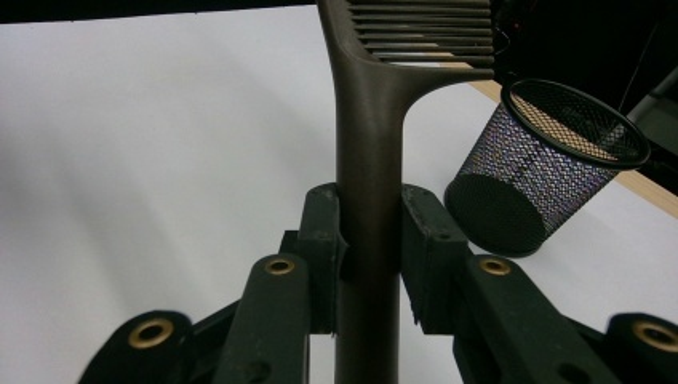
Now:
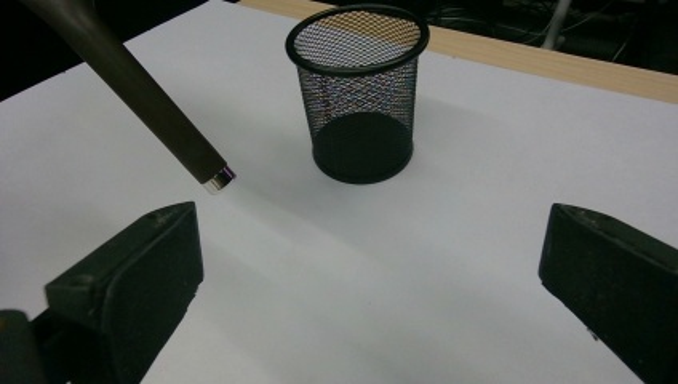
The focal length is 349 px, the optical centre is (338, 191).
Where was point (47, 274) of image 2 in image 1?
[160, 220]
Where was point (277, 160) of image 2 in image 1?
hidden
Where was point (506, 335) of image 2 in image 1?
out of view
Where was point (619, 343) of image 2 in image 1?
on the gripper
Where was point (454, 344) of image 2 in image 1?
out of view
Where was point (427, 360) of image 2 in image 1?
out of view
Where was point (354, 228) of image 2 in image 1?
hidden
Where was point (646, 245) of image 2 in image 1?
on the gripper
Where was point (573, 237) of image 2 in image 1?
on the gripper
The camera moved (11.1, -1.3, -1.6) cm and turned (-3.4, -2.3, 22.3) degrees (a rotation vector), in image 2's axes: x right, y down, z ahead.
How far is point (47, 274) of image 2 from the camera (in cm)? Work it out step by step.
In image 1: (160, 220)
Lens distortion: small
Without the rotation = (160, 220) rotated by (3.4, 2.3, -22.3) degrees = (198, 260)
Disparity in x = 198 − 47 = 151 px
Pixels from centre = 198 − 338 = -140 px
Depth = (focal length × move right − pixels from centre × move ahead) ÷ disparity = (349 × 11.1 − (-140) × (-1.6)) ÷ 151 = (3873.9 − 224) ÷ 151 = 3649.9 ÷ 151 = 24.2 cm
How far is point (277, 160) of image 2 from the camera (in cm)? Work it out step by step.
In image 1: hidden, so can't triangulate
Estimated depth ≈ 29.1 cm
